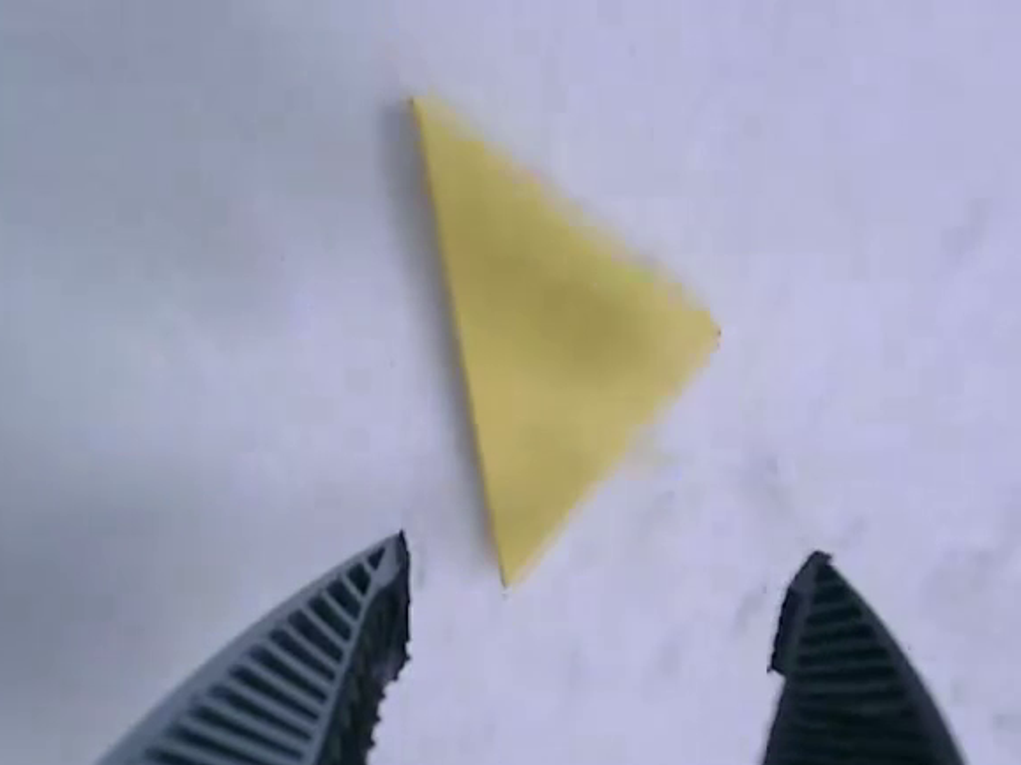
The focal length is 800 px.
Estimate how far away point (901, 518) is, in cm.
17.4
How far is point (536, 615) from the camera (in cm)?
18.5
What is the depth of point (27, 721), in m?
0.20
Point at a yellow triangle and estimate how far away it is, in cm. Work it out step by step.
Location: (552, 338)
Opposite edges: (453, 342), (693, 296)
Size in pixels = √((693 − 453)² + (342 − 296)²) = 244 px
True size ≈ 4.8 cm
Depth = focal length × true size / size in pixels = 800 × 4.8 / 244 = 15.7 cm
